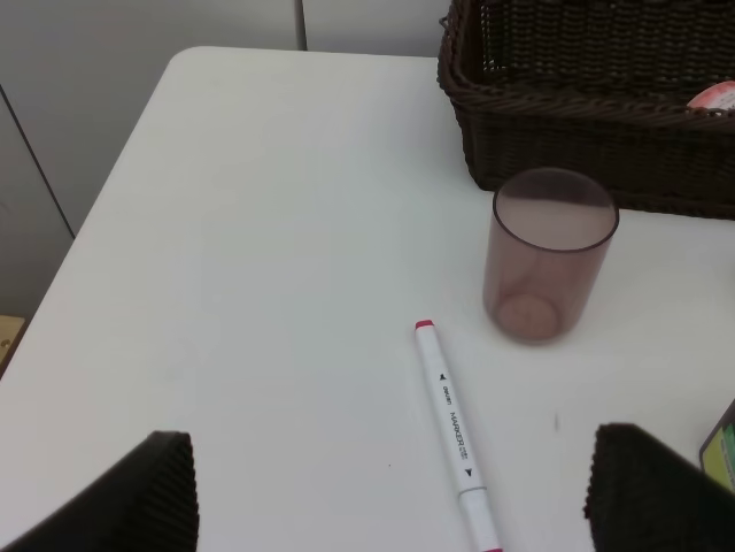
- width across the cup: 6 cm
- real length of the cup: 10 cm
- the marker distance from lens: 36 cm
